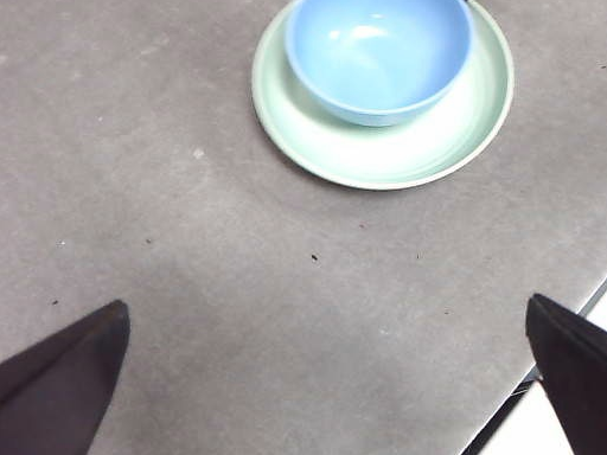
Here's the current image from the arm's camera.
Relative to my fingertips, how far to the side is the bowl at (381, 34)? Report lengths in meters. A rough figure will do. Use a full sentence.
To line the gripper up with the bowl at (381, 34), it needs to move 0.04 m right.

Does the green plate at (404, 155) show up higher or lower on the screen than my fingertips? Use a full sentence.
In the photo, the green plate at (404, 155) appears higher than the fingertips.

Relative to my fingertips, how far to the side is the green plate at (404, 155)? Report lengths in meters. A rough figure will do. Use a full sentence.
To line the gripper up with the green plate at (404, 155), it needs to move 0.06 m right.

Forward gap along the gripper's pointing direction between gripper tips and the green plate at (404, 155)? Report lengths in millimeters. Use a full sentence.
The gripper's remaining advance to be level with the green plate at (404, 155) is 301 mm.

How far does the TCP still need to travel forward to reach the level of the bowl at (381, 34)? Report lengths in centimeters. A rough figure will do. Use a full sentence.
Along the gripper's pointing direction, the bowl at (381, 34) lies ahead of the fingertips by 39 cm.

